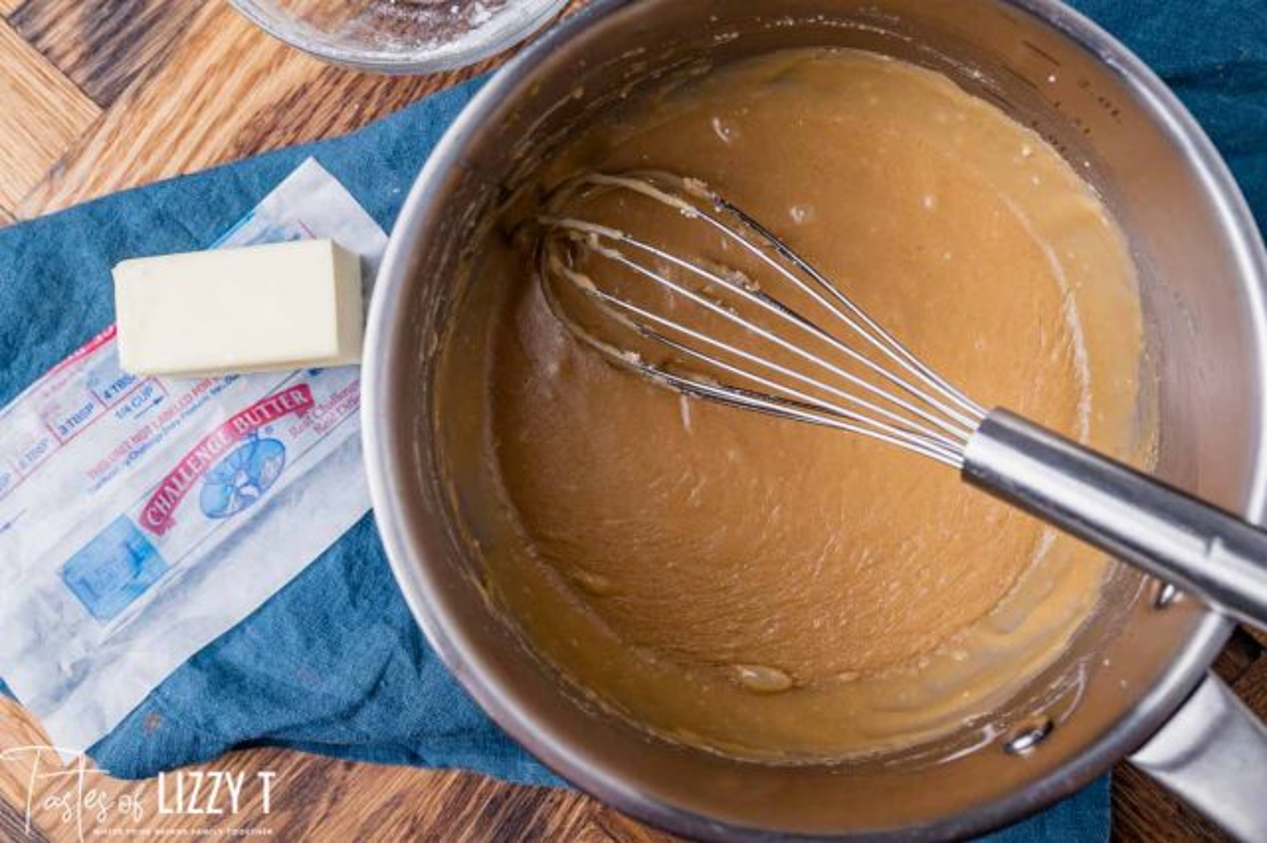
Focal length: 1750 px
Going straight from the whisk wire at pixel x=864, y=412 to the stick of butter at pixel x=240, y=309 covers 20.3 centimeters.
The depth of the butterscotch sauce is 54.0 centimeters.
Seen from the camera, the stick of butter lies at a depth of 56.6 centimeters.
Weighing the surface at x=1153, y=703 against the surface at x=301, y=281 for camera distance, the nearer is the surface at x=1153, y=703.
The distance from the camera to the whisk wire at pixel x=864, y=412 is 53.5 centimeters.
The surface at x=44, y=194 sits 60.0 centimeters from the camera.
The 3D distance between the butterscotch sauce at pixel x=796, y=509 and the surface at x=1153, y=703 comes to 12.4 centimeters.
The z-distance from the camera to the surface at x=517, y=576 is 54.4 centimeters.
